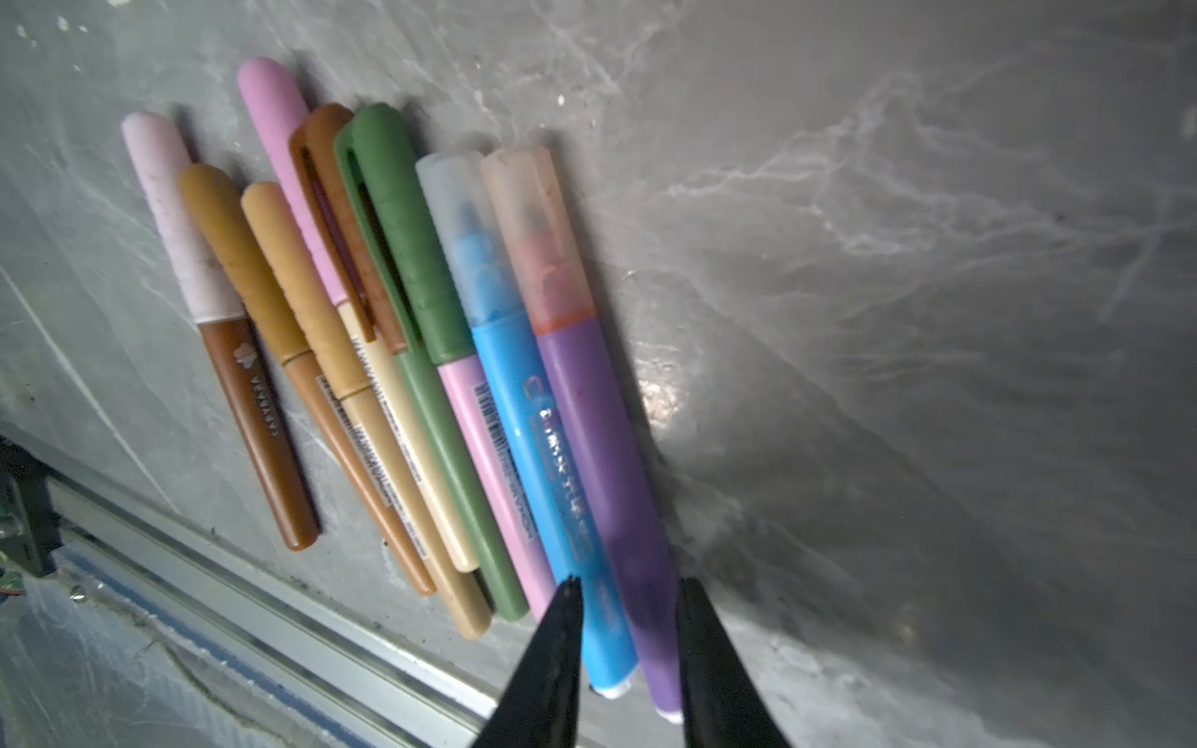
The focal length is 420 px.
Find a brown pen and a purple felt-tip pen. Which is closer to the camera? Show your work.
Brown pen: pixel (206, 185), depth ≈ 12.0 cm
Purple felt-tip pen: pixel (517, 169), depth ≈ 9.1 cm
Depths: 9.1 < 12.0
Closer to the camera: purple felt-tip pen
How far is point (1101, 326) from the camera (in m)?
0.071
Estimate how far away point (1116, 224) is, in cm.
6.8
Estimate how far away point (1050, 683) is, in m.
0.088
